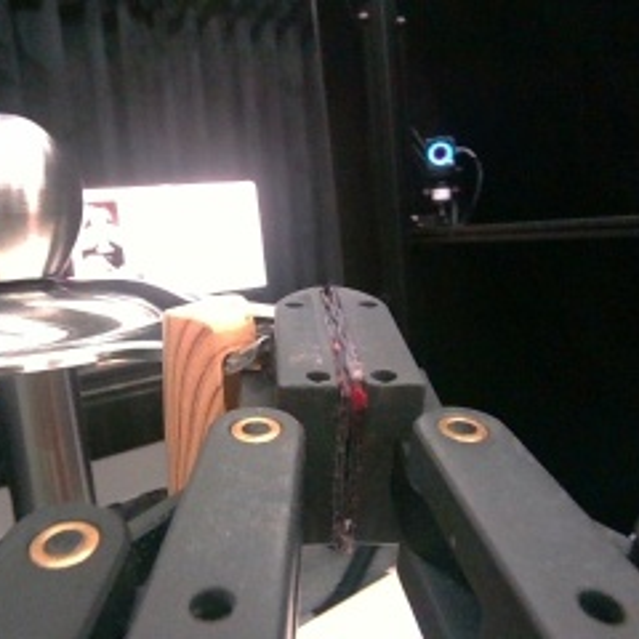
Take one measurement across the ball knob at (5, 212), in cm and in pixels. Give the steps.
Actual size ≈ 3.4 cm
Opposite edges: (5, 115), (5, 280)
Apparent size = 280 - 115 = 165 px
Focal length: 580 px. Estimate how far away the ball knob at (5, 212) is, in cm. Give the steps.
Distance from the camera = focal length · actual size / apparent size = 580 · 3.4 / 165 = 12.0 cm
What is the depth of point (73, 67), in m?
2.000
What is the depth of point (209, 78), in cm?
229.5
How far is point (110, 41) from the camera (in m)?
2.070
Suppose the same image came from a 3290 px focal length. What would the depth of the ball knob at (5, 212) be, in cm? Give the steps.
Distance from the camera = focal length · actual size / apparent size = 3290 · 3.4 / 165 = 67.8 cm
